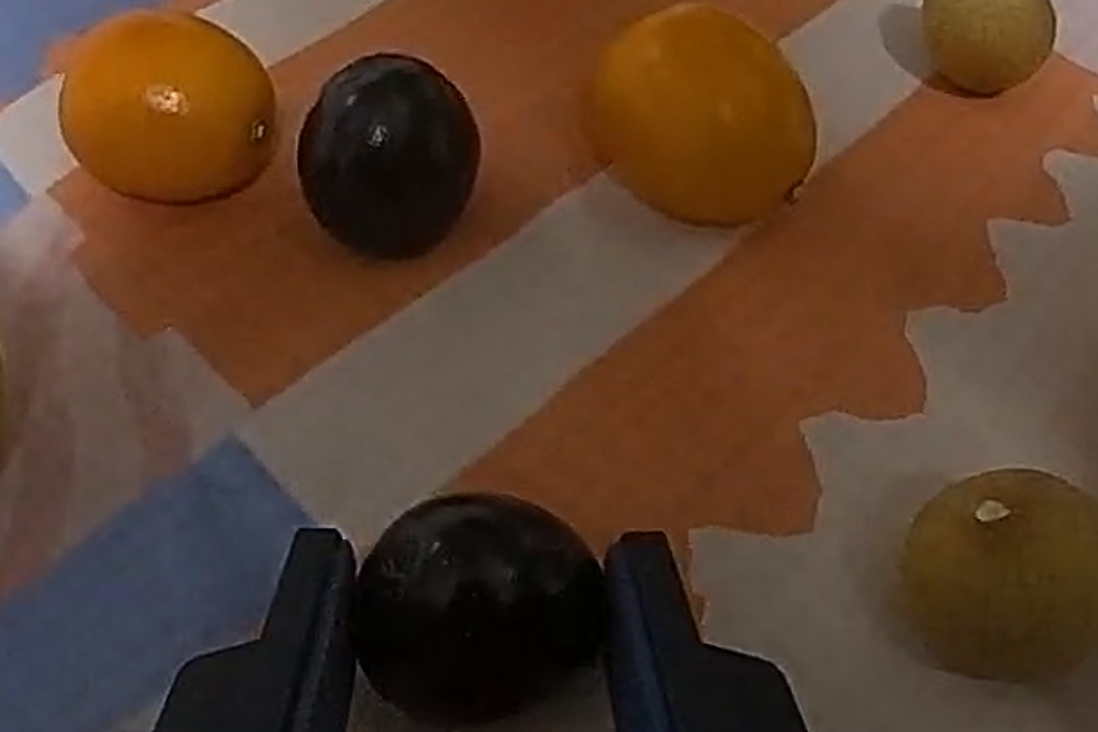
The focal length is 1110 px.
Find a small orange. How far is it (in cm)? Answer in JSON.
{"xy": [164, 103], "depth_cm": 16.1}
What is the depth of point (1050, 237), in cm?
17.5
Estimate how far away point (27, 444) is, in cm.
14.6
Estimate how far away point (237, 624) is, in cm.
13.0
